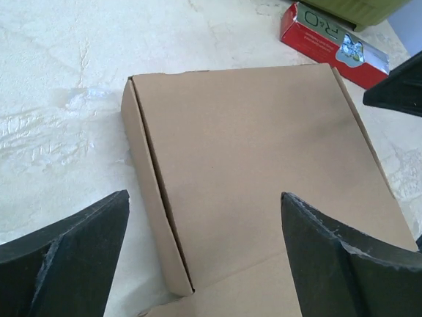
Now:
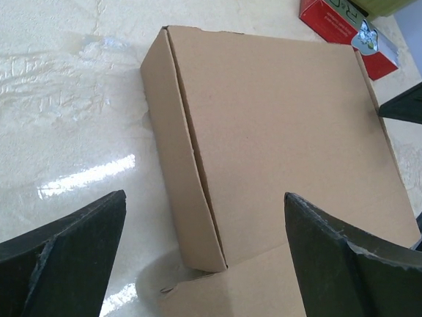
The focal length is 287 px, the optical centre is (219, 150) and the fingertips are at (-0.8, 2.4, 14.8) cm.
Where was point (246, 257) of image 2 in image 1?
[214, 280]
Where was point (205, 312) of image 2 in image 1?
out of view
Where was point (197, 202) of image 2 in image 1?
[165, 231]
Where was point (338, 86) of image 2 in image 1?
[312, 106]
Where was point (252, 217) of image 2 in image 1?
[219, 242]
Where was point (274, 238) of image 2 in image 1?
[243, 261]
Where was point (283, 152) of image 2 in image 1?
[251, 178]
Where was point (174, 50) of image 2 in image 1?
[138, 97]
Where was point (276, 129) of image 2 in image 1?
[243, 156]
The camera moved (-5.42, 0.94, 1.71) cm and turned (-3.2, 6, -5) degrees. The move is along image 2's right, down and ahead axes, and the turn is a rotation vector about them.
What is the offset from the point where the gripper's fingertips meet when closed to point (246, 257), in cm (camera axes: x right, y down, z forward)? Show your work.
In image 1: (214, 280)
Lens distortion: small
Without the rotation = (214, 280) rotated by (3.2, -6, 5) degrees = (174, 260)
Disparity in x = 174 - 246 = -72 px
Pixels from centre = 174 - 219 = -45 px
Depth = (focal length * move right - pixels from centre * move ahead) / disparity = (287 * (-5.42) - (-45) * 1.71) / (-72) = (-1555.54 - (-76.95)) / (-72) = -1478.59 / (-72) = 20.5 cm
Right of the camera = (x - centre x) * depth / focal length = (246 - 219) * 20.5 / 287 = 1.9 cm
Down from the camera = (y - centre y) * depth / focal length = (257 - 150) * 20.5 / 287 = 7.6 cm
Offset = (right, down, depth) - fingertips = (1.9, 7.6, 20.5) - (-0.8, 2.4, 14.8) = (2.7, 5.2, 5.7) cm
Between the fingers? no
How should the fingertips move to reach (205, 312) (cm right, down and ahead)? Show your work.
In image 1: out of view, so can't triangulate
Estimated depth: about 18.8 cm
Right of the camera = (x - centre x) * depth / focal length = (205 - 219) * 18.8 / 287 = -0.9 cm
Down from the camera = (y - centre y) * depth / focal length = (312 - 150) * 18.8 / 287 = 10.6 cm
Offset = (right, down, depth) - fingertips = (-0.9, 10.6, 18.8) - (-0.8, 2.4, 14.8) = (-0.1, 8.2, 4.0) cm
Between the fingers? no
